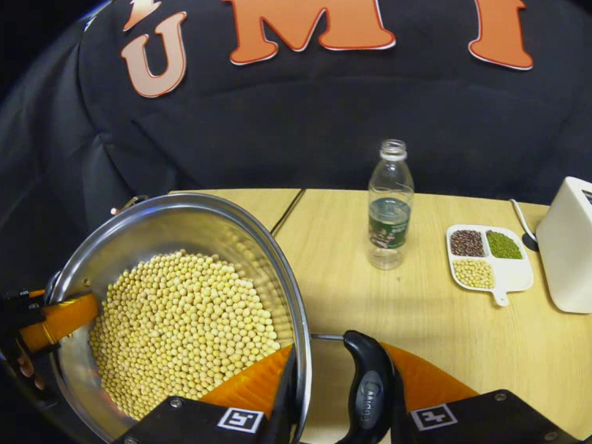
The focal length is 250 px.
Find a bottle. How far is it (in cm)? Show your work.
Location: (389, 189)
Opposite edges: (368, 204), (411, 204)
Apparent size = 411 - 368 = 43 px
Real size ≈ 5.5 cm
Depth = focal length · real size / apparent size = 250 · 5.5 / 43 = 32.0 cm
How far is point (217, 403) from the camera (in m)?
0.07
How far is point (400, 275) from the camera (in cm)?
39.3
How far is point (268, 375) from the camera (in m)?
0.10
